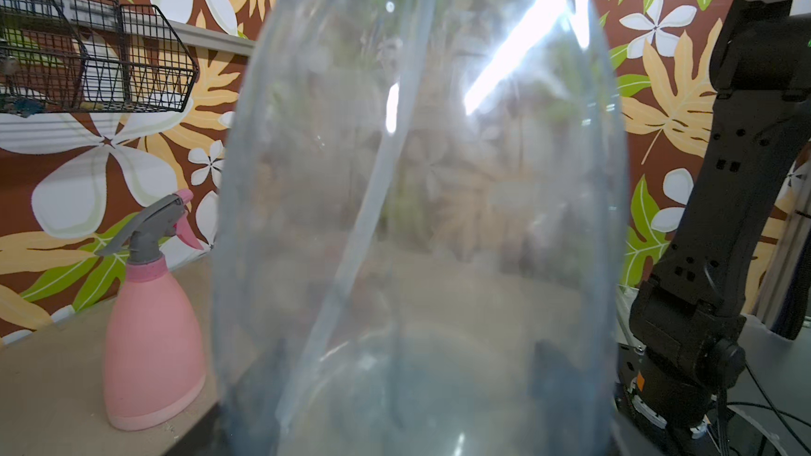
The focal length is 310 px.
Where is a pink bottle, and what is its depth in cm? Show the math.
Location: (155, 366)
Edge pixels: (148, 206), (156, 423)
Apparent span = √((156 − 148)² + (423 − 206)²) = 217 px
True span ≈ 20.0 cm
Distance = focal length × true span ÷ apparent span = 310 × 20.0 ÷ 217 = 28.6 cm
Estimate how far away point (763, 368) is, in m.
0.438
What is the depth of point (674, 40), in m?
0.521
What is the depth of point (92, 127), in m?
0.456
